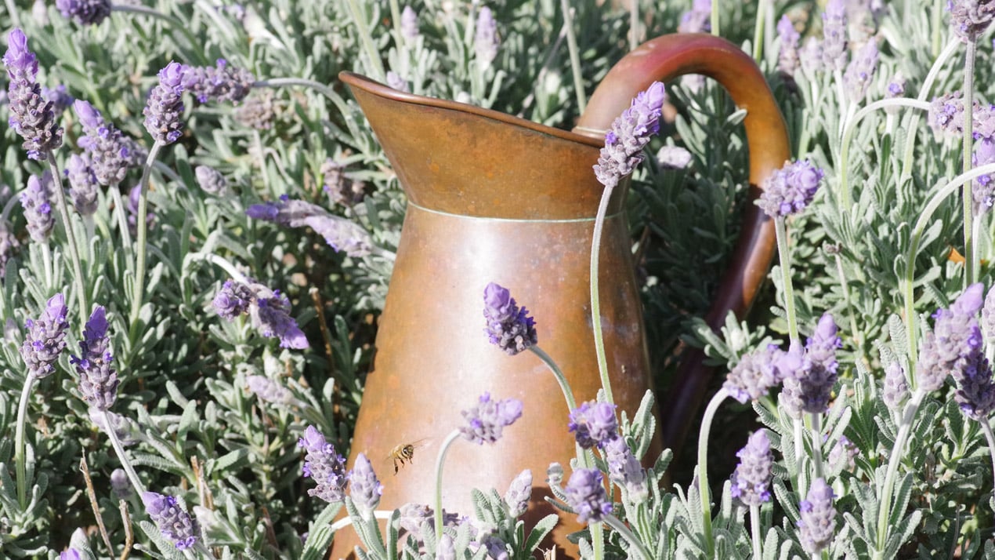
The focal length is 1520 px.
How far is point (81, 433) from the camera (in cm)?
85.7
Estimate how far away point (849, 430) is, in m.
0.736
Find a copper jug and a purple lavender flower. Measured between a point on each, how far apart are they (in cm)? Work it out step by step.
Copper jug: at (544, 265), depth: about 75.4 cm
Purple lavender flower: at (950, 341), depth: about 60.7 cm
Difference in the image plane: about 16.1 cm
Depth difference = 75.4 - 60.7 = 14.7 cm
Distance = sqrt(difference in the image plane^2 + depth difference^2) = sqrt(16.1^2 + 14.7^2) = 21.8 cm
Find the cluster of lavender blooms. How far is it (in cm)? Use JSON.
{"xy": [316, 222], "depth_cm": 85.7}
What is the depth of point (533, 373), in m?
0.756
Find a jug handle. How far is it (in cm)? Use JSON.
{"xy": [761, 165], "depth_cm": 83.9}
